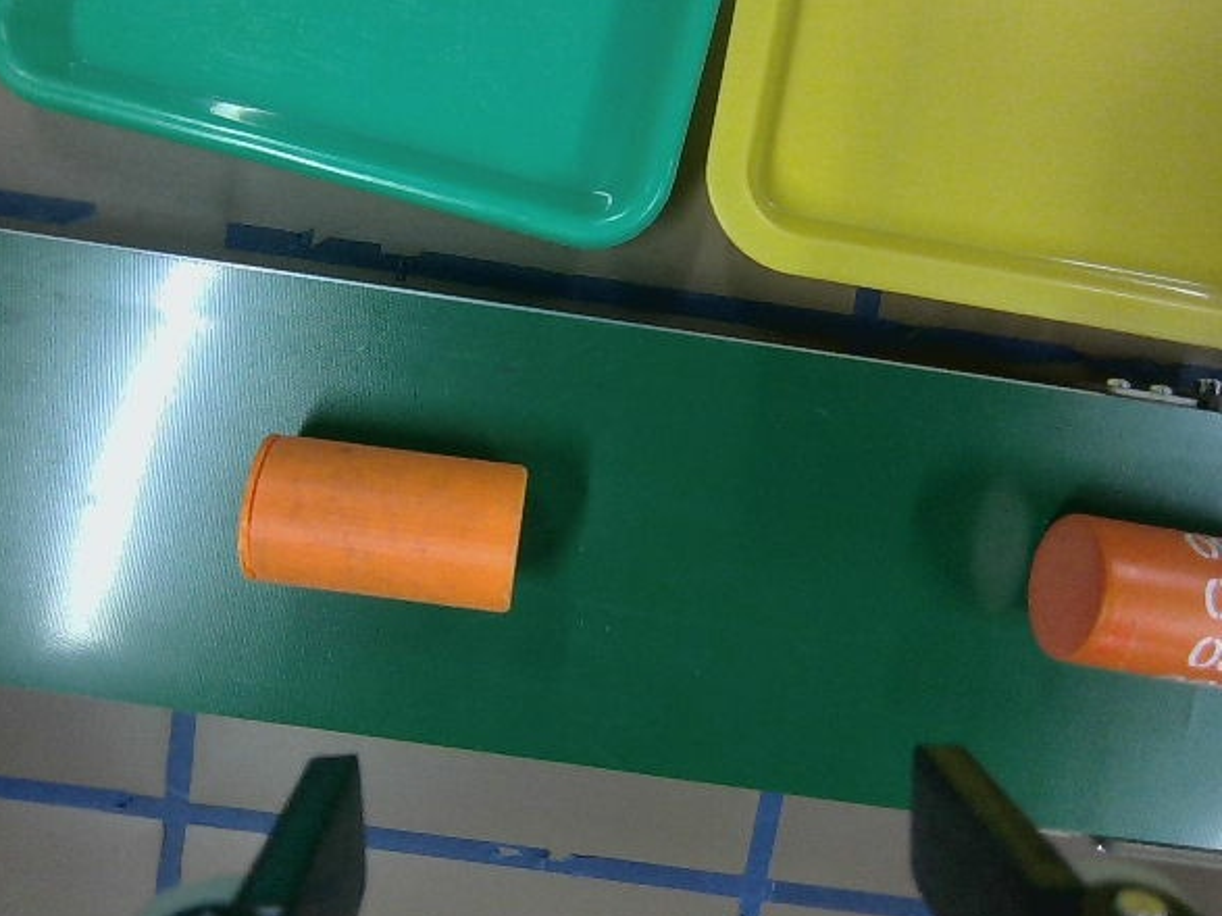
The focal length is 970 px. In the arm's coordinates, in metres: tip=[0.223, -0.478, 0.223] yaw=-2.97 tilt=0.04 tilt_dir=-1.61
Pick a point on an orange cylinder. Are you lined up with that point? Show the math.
Orange cylinder: pixel (340, 517)
Where the gripper would land: (593, 571)
Gap right in the picture ≈ -0.075 m
Gap up in the picture ≈ 0.025 m
Picture right, in the arm's axes = (cos(yaw), sin(yaw)) = (cos(-2.97), sin(-2.97)) = (-0.985, -0.171)
Picture up, in the arm's axes = (-sin(yaw), cos(yaw)) = (0.171, -0.985)
Move = gap right × picture right + gap up × picture up = -0.075 × (-0.985, -0.171) + 0.025 × (0.171, -0.985) = (0.078, -0.012) m
New position = tip + move = (0.223, -0.478) + (0.078, -0.012) = (0.301, -0.490) m
Distance to move = √(0.078² + (-0.012)²) = 0.079 m
Lined up (within 0.02 m)? 0.079 ≥ 0.02, so no
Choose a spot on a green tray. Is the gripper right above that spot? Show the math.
Green tray: pixel (502, 80)
Where the gripper would land: (593, 571)
Gap right in the picture ≈ -0.028 m
Gap up in the picture ≈ 0.173 m
Picture right, in the arm's axes = (cos(yaw), sin(yaw)) = (cos(-2.97), sin(-2.97)) = (-0.985, -0.171)
Picture up, in the arm's axes = (-sin(yaw), cos(yaw)) = (0.171, -0.985)
Move = gap right × picture right + gap up × picture up = -0.028 × (-0.985, -0.171) + 0.173 × (0.171, -0.985) = (0.057, -0.166) m
New position = tip + move = (0.223, -0.478) + (0.057, -0.166) = (0.280, -0.644) m
Distance to move = √(0.057² + (-0.166)²) = 0.176 m
Lined up (within 0.02 m)? 0.176 ≥ 0.02, so no
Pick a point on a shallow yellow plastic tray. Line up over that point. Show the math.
Shallow yellow plastic tray: pixel (969, 117)
Where the gripper would land: (593, 571)
Gap right in the picture ≈ 0.146 m
Gap up in the picture ≈ 0.157 m
Picture right, in the arm's axes = (cos(yaw), sin(yaw)) = (cos(-2.97), sin(-2.97)) = (-0.985, -0.171)
Picture up, in the arm's axes = (-sin(yaw), cos(yaw)) = (0.171, -0.985)
Move = gap right × picture right + gap up × picture up = 0.146 × (-0.985, -0.171) + 0.157 × (0.171, -0.985) = (-0.117, -0.180) m
New position = tip + move = (0.223, -0.478) + (-0.117, -0.180) = (0.106, -0.658) m
Distance to move = √((-0.117)² + (-0.180)²) = 0.215 m
Already lined up (within 0.02 m)? 0.215 ≥ 0.02, so no
